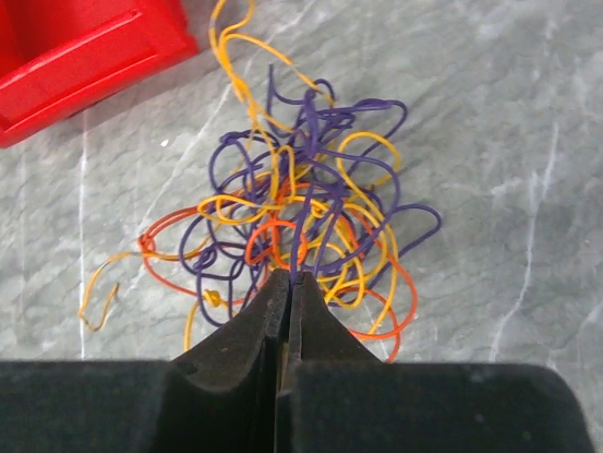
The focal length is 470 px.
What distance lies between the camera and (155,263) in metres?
0.253

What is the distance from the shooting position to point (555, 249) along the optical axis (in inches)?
7.98

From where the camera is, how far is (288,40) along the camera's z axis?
0.741ft

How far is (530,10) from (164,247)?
20.6cm

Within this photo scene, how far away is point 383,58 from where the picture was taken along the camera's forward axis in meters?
0.215

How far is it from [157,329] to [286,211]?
0.100 metres

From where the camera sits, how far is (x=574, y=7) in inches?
7.64

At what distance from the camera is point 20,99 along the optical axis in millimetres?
220

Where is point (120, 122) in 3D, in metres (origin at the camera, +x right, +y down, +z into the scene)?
(-0.096, -0.055, 0.252)

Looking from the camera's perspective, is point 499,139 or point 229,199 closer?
point 499,139

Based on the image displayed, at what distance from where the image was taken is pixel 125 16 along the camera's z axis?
0.198 m

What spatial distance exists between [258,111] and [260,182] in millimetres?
37

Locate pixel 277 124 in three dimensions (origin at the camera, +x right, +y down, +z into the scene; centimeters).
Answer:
(-1.2, -4.9, 22.8)

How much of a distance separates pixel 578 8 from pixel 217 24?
16.4cm

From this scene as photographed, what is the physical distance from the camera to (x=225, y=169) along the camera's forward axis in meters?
0.239

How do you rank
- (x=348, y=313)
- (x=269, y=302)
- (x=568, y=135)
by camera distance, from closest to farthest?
(x=269, y=302) → (x=568, y=135) → (x=348, y=313)

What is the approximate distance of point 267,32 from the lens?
22.8 cm

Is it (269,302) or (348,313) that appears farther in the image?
(348,313)

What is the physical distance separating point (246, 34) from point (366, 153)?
0.275 ft

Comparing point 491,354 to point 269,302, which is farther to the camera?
point 491,354

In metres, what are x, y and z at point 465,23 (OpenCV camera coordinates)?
(0.072, -0.090, 0.205)

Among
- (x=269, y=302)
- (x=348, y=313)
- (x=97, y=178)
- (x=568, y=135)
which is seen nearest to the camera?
(x=269, y=302)

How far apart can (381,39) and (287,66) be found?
0.150 feet
